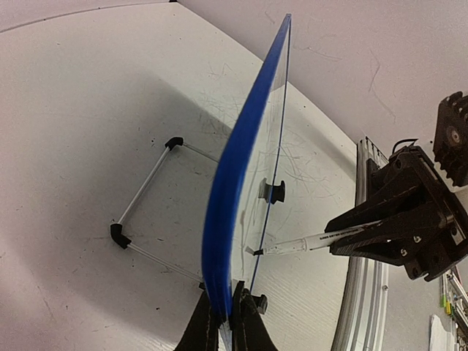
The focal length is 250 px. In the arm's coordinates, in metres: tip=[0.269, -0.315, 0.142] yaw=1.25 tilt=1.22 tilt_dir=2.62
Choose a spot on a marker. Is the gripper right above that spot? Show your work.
Marker: pixel (316, 241)
Where the gripper would land: (153, 321)
Error right in the picture ≈ 0.071 m
Error up in the picture ≈ 0.044 m
Picture right, in the arm's axes = (cos(yaw), sin(yaw)) = (cos(1.25), sin(1.25)) = (0.315, 0.949)
Picture up, in the arm's axes = (-sin(yaw), cos(yaw)) = (-0.949, 0.315)
Move = error right × picture right + error up × picture up = 0.071 × (0.315, 0.949) + 0.044 × (-0.949, 0.315) = (-0.019, 0.081) m
Target = tip + move = (0.269, -0.315) + (-0.019, 0.081) = (0.250, -0.234) m
Distance to move = √((-0.019)² + 0.081²) = 0.083 m
Lined up (within 0.02 m)? 0.083 ≥ 0.02, so no
